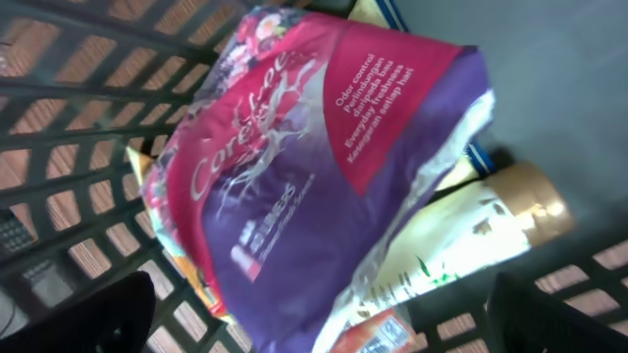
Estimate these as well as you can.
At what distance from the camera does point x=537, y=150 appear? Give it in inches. 8.3 inches.
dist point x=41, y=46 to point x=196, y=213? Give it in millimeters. 81 millimeters.
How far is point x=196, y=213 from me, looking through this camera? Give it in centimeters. 14.4 centimeters.
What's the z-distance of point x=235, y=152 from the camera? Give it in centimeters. 14.2 centimeters.
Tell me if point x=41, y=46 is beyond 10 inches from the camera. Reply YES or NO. NO.
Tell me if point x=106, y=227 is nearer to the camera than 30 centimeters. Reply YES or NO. YES.
